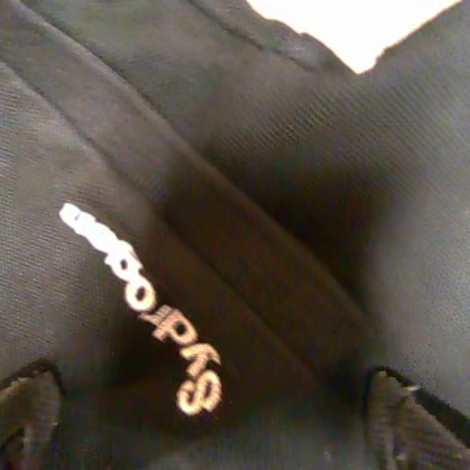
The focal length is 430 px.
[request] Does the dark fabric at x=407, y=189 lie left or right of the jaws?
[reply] Right, judging by the image.
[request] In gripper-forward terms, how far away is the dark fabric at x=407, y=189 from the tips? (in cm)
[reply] About 1.8 cm, forward only.
